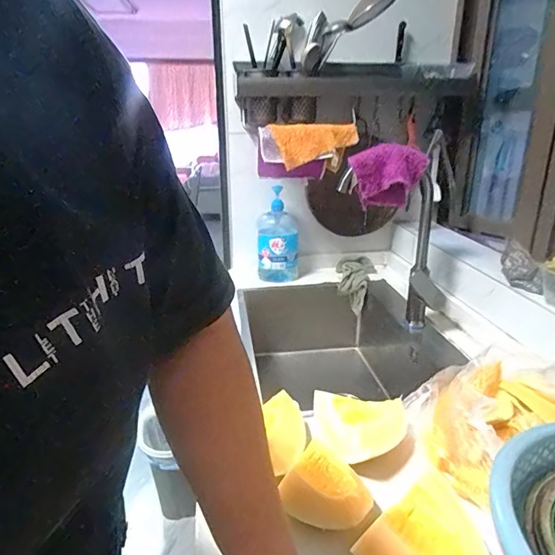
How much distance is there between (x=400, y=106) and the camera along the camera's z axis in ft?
3.98

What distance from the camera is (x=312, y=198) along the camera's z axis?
1.27 m

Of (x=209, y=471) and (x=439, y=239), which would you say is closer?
(x=209, y=471)

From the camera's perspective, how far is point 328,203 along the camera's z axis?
126.0cm

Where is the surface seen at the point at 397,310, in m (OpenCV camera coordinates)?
(0.333, 0.092, 1.195)

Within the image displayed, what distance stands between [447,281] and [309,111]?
55.1 centimetres

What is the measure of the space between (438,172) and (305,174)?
0.42 meters

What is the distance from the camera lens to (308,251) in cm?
135.8

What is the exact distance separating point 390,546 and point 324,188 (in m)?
0.96

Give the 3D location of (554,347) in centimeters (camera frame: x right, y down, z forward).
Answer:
(62.7, 15.7, 97.3)

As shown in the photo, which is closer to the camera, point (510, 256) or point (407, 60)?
point (510, 256)

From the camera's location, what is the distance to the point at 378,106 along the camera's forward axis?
1.23 m

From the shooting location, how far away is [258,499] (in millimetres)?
335

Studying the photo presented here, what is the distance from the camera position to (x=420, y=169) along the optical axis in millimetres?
870

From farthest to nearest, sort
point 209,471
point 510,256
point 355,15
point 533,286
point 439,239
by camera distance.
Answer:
point 439,239
point 355,15
point 510,256
point 533,286
point 209,471

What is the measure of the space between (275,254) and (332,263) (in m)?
0.20

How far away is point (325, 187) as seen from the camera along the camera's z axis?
123.0cm

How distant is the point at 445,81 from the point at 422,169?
16.93 inches

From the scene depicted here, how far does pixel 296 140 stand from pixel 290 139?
0.049 ft

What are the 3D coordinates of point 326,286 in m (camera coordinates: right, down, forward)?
(0.147, 0.029, 1.302)

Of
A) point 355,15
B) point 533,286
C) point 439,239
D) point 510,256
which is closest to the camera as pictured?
point 533,286

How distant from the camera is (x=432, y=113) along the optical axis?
3.953 ft

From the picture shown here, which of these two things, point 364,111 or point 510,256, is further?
point 364,111
